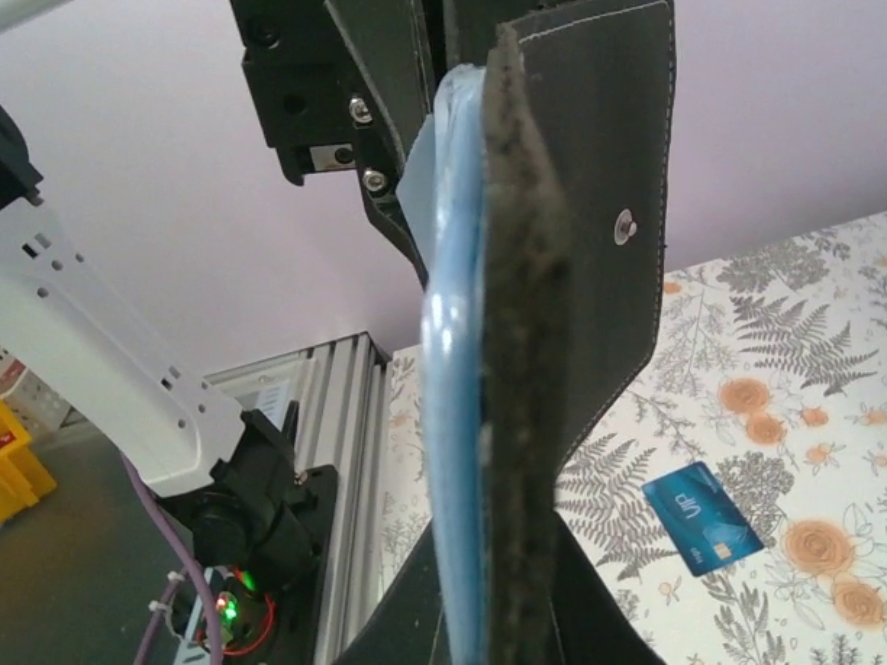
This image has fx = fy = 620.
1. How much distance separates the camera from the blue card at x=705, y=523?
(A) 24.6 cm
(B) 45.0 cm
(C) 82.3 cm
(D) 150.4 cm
(B) 45.0 cm
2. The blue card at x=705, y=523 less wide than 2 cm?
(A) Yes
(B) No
(B) No
